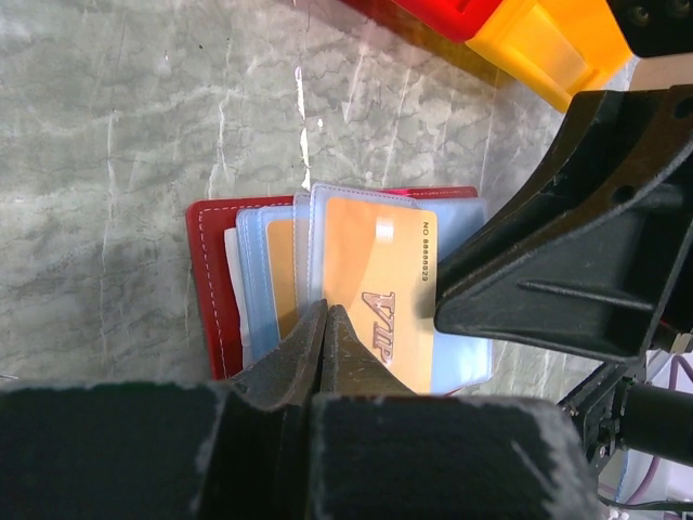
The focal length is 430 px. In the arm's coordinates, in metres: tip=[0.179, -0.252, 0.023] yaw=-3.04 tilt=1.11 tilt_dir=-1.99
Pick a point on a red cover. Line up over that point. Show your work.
Red cover: pixel (208, 217)
Spot straight below the gripper: (303, 310)
Error right in the picture ≈ -0.038 m
Error up in the picture ≈ 0.032 m
Picture right, in the arm's axes = (cos(yaw), sin(yaw)) = (cos(-3.04), sin(-3.04)) = (-0.995, -0.101)
Picture up, in the arm's axes = (-sin(yaw), cos(yaw)) = (0.101, -0.995)
Move = error right * picture right + error up * picture up = -0.038 * (-0.995, -0.101) + 0.032 * (0.101, -0.995) = (0.041, -0.028) m
New position = tip + move = (0.179, -0.252) + (0.041, -0.028) = (0.220, -0.280) m
Distance to move = sqrt(0.041^2 + (-0.028)^2) = 0.050 m
Lined up before moving (within 0.02 m)? 0.050 >= 0.02, so no
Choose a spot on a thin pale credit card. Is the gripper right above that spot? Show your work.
Thin pale credit card: pixel (381, 246)
Spot straight below the gripper: (303, 310)
Error right in the picture ≈ 0.026 m
Error up in the picture ≈ 0.025 m
Picture right, in the arm's axes = (cos(yaw), sin(yaw)) = (cos(-3.04), sin(-3.04)) = (-0.995, -0.101)
Picture up, in the arm's axes = (-sin(yaw), cos(yaw)) = (0.101, -0.995)
Move = error right * picture right + error up * picture up = 0.026 * (-0.995, -0.101) + 0.025 * (0.101, -0.995) = (-0.023, -0.028) m
New position = tip + move = (0.179, -0.252) + (-0.023, -0.028) = (0.156, -0.280) m
Distance to move = sqrt((-0.023)^2 + (-0.028)^2) = 0.036 m
Lined up (within 0.02 m)? 0.036 >= 0.02, so no
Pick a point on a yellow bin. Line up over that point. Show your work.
Yellow bin: pixel (564, 48)
Spot straight below the gripper: (303, 310)
Error right in the picture ≈ 0.125 m
Error up in the picture ≈ 0.127 m
Picture right, in the arm's axes = (cos(yaw), sin(yaw)) = (cos(-3.04), sin(-3.04)) = (-0.995, -0.101)
Picture up, in the arm's axes = (-sin(yaw), cos(yaw)) = (0.101, -0.995)
Move = error right * picture right + error up * picture up = 0.125 * (-0.995, -0.101) + 0.127 * (0.101, -0.995) = (-0.112, -0.139) m
New position = tip + move = (0.179, -0.252) + (-0.112, -0.139) = (0.067, -0.391) m
Distance to move = sqrt((-0.112)^2 + (-0.139)^2) = 0.179 m
Lined up before moving (within 0.02 m)? 0.179 >= 0.02, so no
